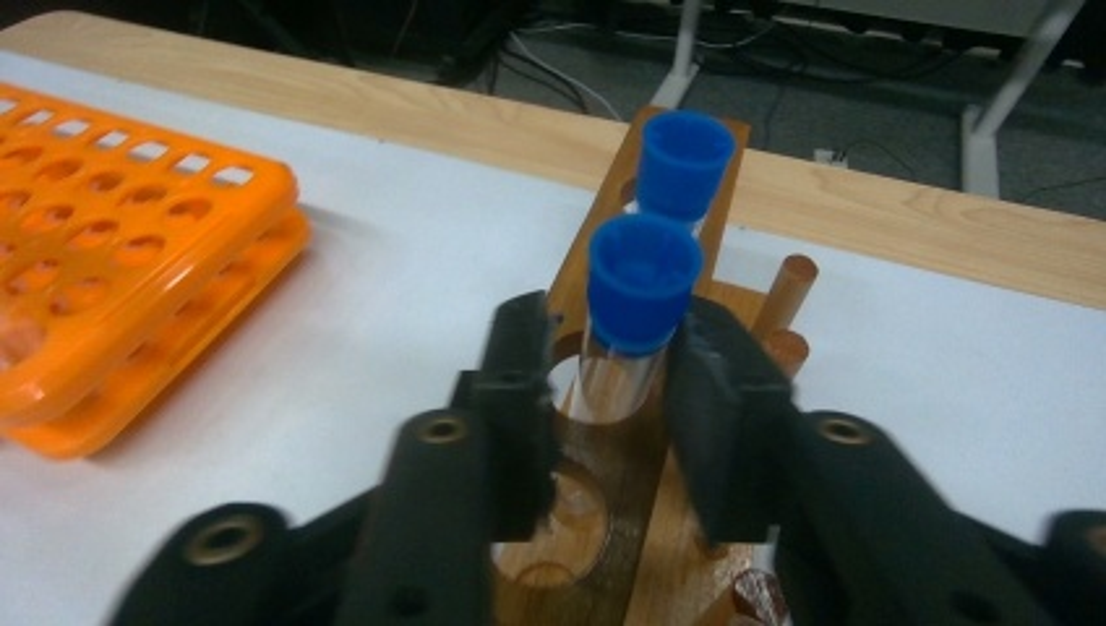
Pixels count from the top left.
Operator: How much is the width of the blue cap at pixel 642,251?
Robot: 1.2 centimetres
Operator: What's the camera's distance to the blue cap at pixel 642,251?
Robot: 7.1 centimetres
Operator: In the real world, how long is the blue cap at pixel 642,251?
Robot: 1.8 centimetres
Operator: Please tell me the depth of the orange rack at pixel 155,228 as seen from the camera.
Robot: 20.0 centimetres
